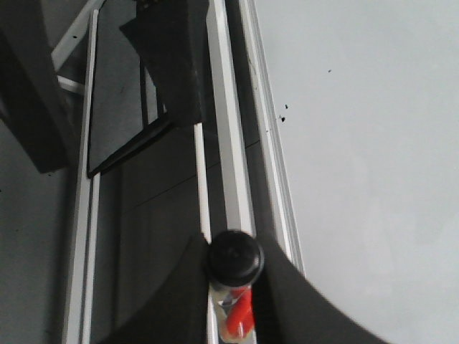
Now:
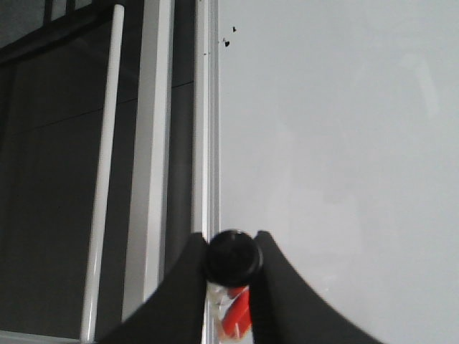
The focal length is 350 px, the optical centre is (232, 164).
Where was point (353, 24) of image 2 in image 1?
[382, 86]
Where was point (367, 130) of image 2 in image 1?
[412, 173]
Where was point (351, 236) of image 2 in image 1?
[417, 268]
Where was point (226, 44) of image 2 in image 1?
[283, 119]
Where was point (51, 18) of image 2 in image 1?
[148, 122]
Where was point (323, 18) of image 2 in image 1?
[356, 85]
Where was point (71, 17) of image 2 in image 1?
[162, 118]
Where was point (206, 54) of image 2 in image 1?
[268, 130]
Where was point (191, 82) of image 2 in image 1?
[260, 154]
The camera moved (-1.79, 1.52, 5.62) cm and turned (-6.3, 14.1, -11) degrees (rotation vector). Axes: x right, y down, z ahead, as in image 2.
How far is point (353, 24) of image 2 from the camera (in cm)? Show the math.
In image 1: (382, 86)
Lens distortion: small
With the camera's turn undone = (382, 86) rotated by (6.3, -14.1, 11) degrees = (306, 73)
Parallax in y = 73 - 24 = 49 px
Pixels from centre = 73 - 164 = -91 px
Depth = (focal length * move down - pixels from centre * move ahead) / parallax = (350 * 1.52 - (-91) * 5.62) / 49 = (532 - (-511.42)) / 49 = 1043.42 / 49 = 21.3 cm
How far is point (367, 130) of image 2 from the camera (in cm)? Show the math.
In image 1: (412, 173)
Lens distortion: small
With the camera's turn undone = (412, 173) rotated by (6.3, -14.1, 11) degrees = (313, 159)
Parallax in x = 313 - 367 = -54 px
Pixels from centre = 313 - 232 = 81 px
Depth = (focal length * move right - pixels from centre * move ahead) / parallax = (350 * (-1.79) - 81 * 5.62) / (-54) = (-626.5 - 455.22) / (-54) = -1081.72 / (-54) = 20.0 cm
